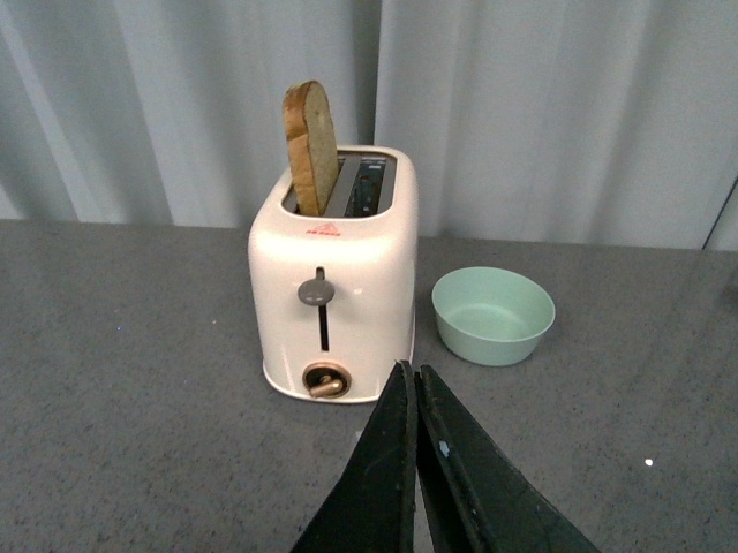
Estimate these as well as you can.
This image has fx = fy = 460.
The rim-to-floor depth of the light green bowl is 5 cm.
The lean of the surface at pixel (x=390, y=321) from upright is 1°.
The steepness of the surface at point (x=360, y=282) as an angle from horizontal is 82°.
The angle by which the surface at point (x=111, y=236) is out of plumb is 90°.
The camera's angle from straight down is 58°.
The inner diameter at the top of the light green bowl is 11 cm.
